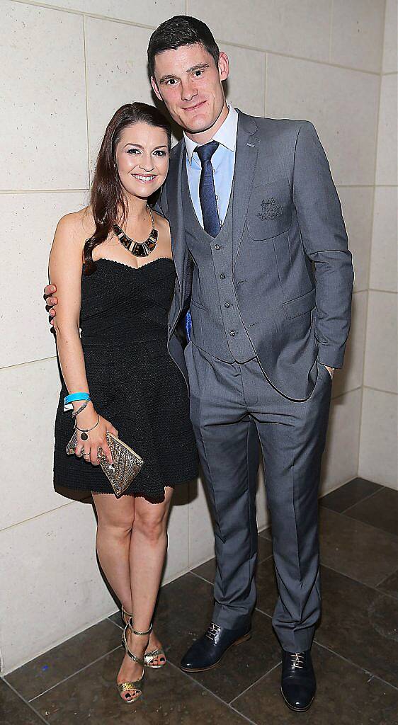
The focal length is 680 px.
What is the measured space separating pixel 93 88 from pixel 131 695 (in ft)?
6.03

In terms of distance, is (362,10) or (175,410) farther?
(362,10)

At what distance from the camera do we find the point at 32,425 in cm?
211

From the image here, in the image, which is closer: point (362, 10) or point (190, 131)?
point (190, 131)

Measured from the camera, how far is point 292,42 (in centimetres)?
265

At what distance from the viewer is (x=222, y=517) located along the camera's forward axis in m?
2.18

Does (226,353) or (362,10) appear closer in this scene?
(226,353)

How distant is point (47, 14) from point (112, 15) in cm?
24

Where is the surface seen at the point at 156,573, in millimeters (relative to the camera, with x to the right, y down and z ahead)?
(-129, 649, 2080)

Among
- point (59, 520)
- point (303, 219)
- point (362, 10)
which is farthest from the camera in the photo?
point (362, 10)

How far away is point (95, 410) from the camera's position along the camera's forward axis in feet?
6.23

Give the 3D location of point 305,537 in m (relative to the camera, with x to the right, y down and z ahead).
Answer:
(0.32, 0.53, 2.06)

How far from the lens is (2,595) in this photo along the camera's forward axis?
2.12 m

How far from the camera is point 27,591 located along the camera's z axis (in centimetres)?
219

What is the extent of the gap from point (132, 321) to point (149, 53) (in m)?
0.75

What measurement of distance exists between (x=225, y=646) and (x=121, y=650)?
0.35 meters

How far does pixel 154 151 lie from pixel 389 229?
170 cm

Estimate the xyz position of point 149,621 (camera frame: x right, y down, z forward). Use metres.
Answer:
(-0.16, 0.81, 2.11)

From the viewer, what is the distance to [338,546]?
2.91 m

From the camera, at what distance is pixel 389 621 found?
2.43 metres

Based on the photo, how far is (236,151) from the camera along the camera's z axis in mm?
1889

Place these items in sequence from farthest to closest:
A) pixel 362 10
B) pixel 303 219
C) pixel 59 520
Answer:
pixel 362 10, pixel 59 520, pixel 303 219

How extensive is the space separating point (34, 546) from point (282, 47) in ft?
6.71
